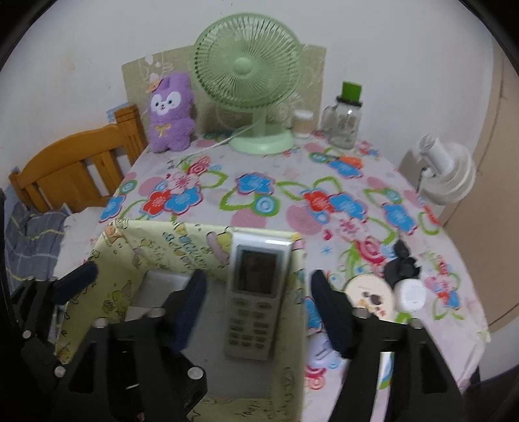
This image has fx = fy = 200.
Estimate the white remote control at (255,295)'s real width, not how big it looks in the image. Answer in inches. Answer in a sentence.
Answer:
For the white remote control at (255,295), the width is 1.7 in.
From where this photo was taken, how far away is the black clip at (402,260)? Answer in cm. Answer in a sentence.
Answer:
In camera coordinates, the black clip at (402,260) has a depth of 22.9 cm.
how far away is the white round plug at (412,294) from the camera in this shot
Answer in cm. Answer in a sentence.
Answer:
The white round plug at (412,294) lies at roughly 18.5 cm from the camera.
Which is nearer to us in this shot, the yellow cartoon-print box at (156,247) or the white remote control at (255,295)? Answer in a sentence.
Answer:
In this photo, of the yellow cartoon-print box at (156,247) and the white remote control at (255,295), the one closer to the camera is the white remote control.
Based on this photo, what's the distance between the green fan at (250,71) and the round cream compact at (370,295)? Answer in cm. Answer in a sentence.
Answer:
The 3D distance between the green fan at (250,71) and the round cream compact at (370,295) comes to 38.9 cm.
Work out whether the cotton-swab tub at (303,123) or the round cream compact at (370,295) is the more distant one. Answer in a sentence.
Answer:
In this photo, of the cotton-swab tub at (303,123) and the round cream compact at (370,295), the more distant one is the cotton-swab tub.
